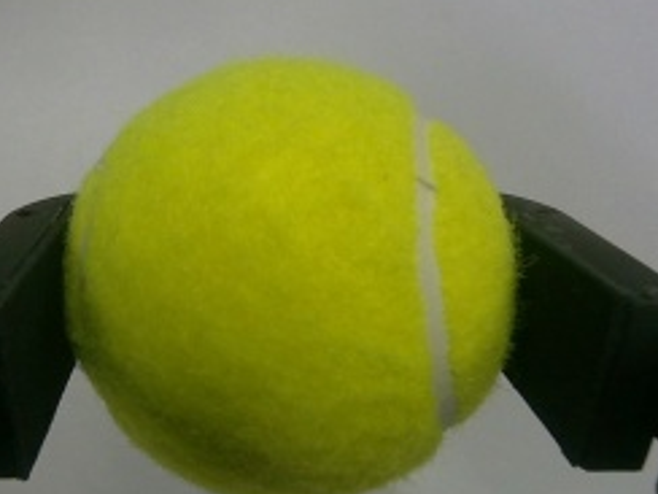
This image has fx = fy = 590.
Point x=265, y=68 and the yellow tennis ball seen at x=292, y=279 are 0.03 m apart.
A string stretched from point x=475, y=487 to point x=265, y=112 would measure 0.16 m.
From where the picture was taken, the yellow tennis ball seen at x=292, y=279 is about 0.07 m away.
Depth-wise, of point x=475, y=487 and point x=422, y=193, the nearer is point x=422, y=193.
